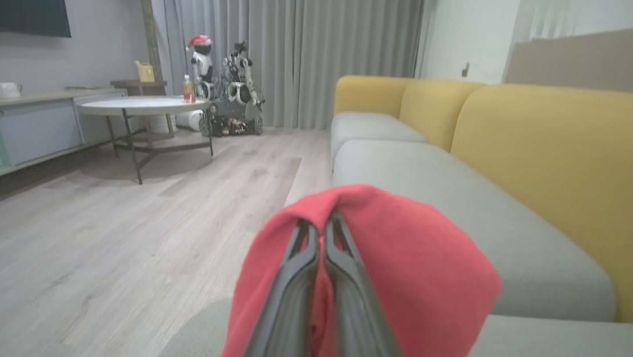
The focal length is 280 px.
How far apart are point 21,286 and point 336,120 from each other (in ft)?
6.75

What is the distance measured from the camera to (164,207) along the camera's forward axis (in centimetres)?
141.7

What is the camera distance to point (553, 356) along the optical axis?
305mm

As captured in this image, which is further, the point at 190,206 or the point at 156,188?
the point at 156,188

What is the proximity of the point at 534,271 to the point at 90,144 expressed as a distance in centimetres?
252.6

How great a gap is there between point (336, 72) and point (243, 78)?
1.12 m

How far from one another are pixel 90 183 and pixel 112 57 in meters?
1.49

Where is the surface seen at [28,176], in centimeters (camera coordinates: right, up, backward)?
(-185.5, 1.4, -171.8)

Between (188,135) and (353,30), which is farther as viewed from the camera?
(353,30)

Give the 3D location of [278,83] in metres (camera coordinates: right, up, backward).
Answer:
(-0.469, 1.179, -3.507)

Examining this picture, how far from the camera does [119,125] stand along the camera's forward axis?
2.25 meters

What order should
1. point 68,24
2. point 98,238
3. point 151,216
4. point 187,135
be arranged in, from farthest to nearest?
point 187,135 > point 68,24 > point 151,216 > point 98,238

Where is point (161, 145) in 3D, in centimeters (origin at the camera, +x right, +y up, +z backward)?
(-139.3, 29.5, -251.1)

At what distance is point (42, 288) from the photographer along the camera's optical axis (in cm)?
85.7

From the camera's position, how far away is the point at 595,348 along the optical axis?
0.32 meters

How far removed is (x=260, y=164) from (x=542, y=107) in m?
1.74

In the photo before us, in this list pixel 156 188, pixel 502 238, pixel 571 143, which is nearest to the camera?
pixel 502 238

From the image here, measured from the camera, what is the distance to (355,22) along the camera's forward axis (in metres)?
3.27

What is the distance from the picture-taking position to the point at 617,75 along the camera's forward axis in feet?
2.98

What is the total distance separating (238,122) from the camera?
120.86 inches

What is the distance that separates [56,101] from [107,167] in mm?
499

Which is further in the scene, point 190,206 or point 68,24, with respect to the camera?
point 68,24

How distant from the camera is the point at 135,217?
4.315ft
